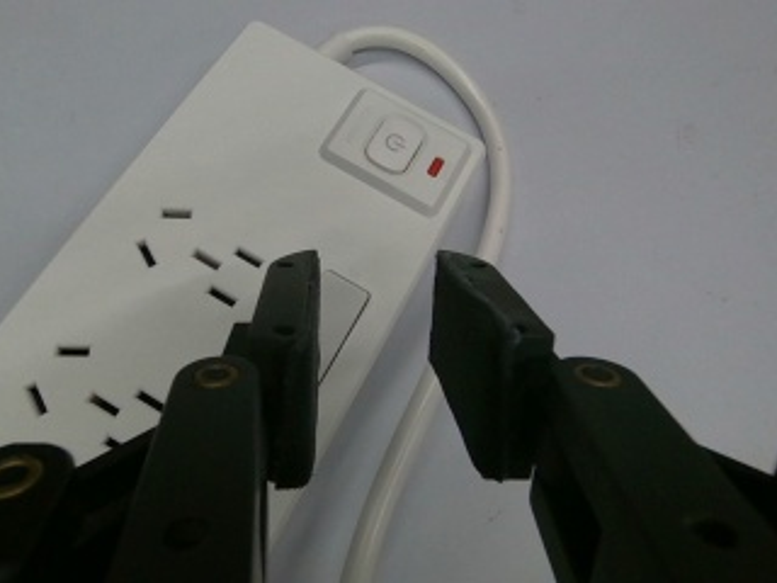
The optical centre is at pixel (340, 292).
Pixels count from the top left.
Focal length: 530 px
1. Find the power button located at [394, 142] in the camera frame (x right, y down, z forward) and report its coordinates in mm.
16, -44, 155
2. Report x, y, z in mm for the power strip, relative to the camera, with axes x right, y down, z forward.
-13, -38, 152
